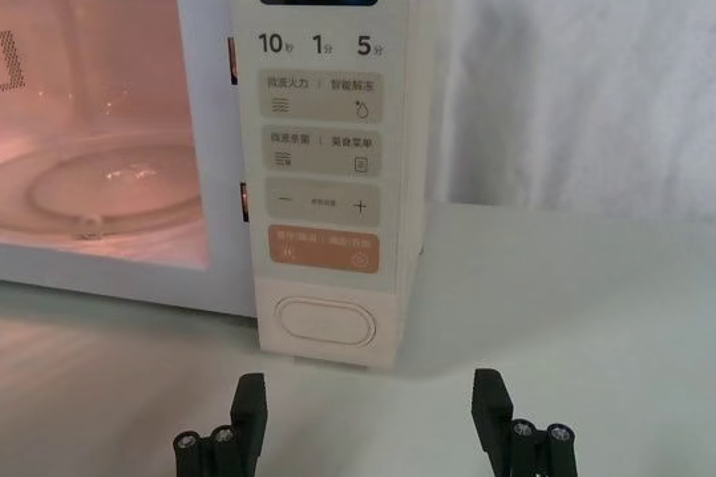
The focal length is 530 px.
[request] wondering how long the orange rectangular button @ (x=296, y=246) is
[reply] The true length of the orange rectangular button @ (x=296, y=246), not its pixel size, is 5.7 centimetres.
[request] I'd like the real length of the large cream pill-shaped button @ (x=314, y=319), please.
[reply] The object referred to as the large cream pill-shaped button @ (x=314, y=319) is roughly 5.6 centimetres long.
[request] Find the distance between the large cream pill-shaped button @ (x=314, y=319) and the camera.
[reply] The picture puts the large cream pill-shaped button @ (x=314, y=319) at a depth of 29.1 centimetres.
